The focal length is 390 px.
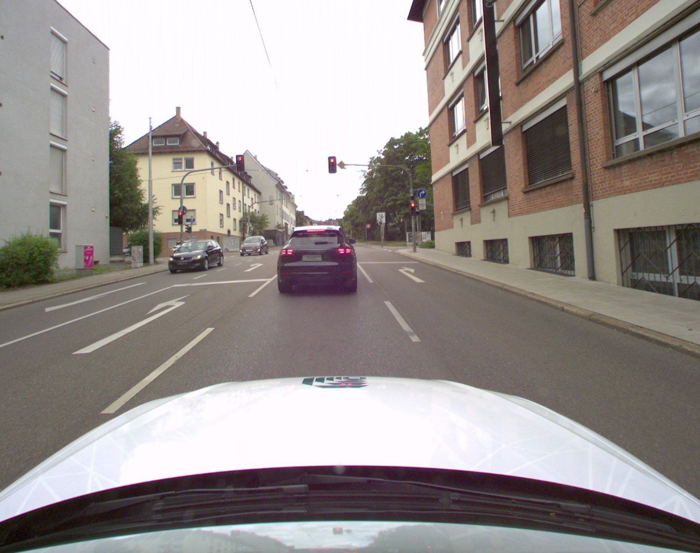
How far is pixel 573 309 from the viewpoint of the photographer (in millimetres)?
7277

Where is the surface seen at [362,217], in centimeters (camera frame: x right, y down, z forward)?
(199, -1042, 6884)

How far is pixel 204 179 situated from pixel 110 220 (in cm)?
1930

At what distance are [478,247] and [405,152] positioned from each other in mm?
30982

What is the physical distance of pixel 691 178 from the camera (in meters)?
7.22

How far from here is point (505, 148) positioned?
14232 millimetres

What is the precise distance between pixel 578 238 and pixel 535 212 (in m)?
2.27

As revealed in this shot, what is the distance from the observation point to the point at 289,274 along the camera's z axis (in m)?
9.07

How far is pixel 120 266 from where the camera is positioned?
2073 centimetres

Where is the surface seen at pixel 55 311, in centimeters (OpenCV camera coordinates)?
(-685, 79, 887)

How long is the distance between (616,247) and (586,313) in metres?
3.42

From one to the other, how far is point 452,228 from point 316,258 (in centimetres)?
1397

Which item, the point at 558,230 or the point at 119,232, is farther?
the point at 119,232

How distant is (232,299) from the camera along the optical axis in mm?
8977

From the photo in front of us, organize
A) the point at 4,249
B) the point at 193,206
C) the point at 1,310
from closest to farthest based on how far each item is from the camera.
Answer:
the point at 1,310 → the point at 4,249 → the point at 193,206

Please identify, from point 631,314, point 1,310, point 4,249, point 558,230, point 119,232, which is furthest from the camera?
point 119,232

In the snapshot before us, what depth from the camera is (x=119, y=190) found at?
2270 cm

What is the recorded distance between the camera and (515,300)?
8.73 metres

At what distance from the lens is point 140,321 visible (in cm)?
719

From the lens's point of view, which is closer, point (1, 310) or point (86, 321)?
point (86, 321)

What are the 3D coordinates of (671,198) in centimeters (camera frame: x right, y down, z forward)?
(606, -148, 762)

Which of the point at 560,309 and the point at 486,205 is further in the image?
the point at 486,205

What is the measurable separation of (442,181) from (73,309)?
19.0 meters
